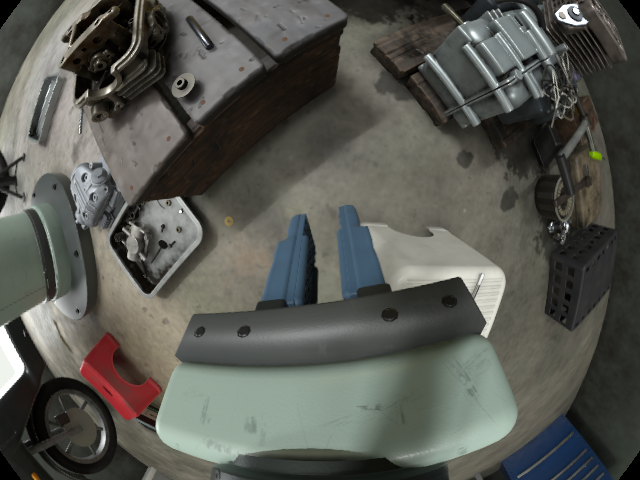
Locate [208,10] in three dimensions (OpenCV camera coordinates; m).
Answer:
(-0.226, -0.465, 0.260)

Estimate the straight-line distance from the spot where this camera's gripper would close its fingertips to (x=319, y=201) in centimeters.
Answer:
24.0

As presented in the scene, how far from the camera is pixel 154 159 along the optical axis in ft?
0.61

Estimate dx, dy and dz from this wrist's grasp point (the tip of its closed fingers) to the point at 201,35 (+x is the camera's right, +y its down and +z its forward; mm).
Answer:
(-127, -203, -5)

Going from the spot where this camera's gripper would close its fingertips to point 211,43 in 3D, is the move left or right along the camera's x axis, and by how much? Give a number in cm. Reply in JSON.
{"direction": "left", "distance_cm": 11.3}

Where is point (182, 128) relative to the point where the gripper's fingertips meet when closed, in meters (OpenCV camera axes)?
(-0.141, -0.103, 0.029)

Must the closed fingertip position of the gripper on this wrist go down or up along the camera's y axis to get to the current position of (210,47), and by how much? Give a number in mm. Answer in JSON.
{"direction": "up", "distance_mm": 188}

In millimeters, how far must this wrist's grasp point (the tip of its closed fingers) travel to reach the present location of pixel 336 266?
266

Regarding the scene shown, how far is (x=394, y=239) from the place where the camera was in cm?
30.6

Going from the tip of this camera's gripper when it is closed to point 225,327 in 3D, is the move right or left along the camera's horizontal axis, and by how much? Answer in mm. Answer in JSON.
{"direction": "left", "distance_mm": 35}

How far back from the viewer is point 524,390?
545 millimetres

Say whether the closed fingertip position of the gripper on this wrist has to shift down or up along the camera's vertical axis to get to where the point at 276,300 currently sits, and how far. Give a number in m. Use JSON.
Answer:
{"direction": "down", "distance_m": 0.031}

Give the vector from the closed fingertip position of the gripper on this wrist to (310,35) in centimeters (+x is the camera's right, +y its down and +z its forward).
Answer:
(-1.4, -19.1, 1.0)

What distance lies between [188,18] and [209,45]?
0.06 m

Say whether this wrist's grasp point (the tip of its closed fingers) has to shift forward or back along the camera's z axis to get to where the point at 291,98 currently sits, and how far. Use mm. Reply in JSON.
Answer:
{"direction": "forward", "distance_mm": 134}

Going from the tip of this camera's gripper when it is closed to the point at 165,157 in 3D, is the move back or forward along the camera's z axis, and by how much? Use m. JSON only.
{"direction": "forward", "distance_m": 0.035}

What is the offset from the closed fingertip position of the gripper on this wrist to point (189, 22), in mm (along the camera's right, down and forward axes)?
(-148, -232, -11)

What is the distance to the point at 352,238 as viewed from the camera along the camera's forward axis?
0.11 meters
